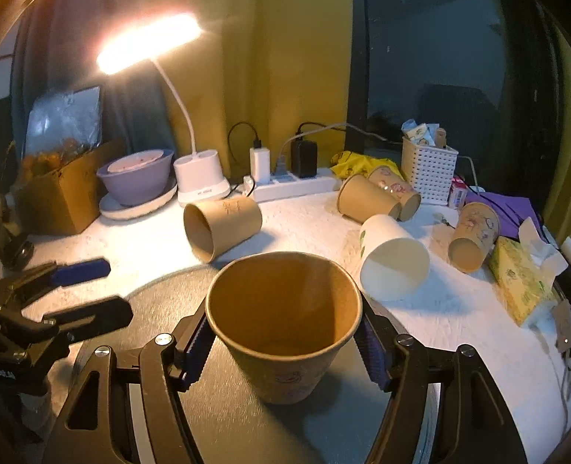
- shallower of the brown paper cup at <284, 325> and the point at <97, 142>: the brown paper cup at <284, 325>
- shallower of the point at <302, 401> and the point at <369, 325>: the point at <369, 325>
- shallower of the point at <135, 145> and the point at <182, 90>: the point at <182, 90>
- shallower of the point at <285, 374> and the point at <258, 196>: the point at <285, 374>
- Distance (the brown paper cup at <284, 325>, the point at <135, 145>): 19.8 inches
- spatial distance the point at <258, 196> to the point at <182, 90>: 9.2 inches
